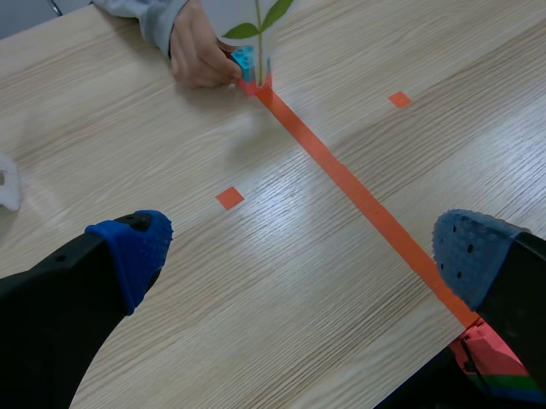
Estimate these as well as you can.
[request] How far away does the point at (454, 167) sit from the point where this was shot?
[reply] 327 mm
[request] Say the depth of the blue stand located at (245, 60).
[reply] 349 mm
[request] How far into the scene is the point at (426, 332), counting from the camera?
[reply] 261 mm
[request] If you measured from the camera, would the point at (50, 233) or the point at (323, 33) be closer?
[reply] the point at (50, 233)
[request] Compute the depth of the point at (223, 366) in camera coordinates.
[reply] 259 mm
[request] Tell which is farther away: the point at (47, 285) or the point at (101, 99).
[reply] the point at (101, 99)
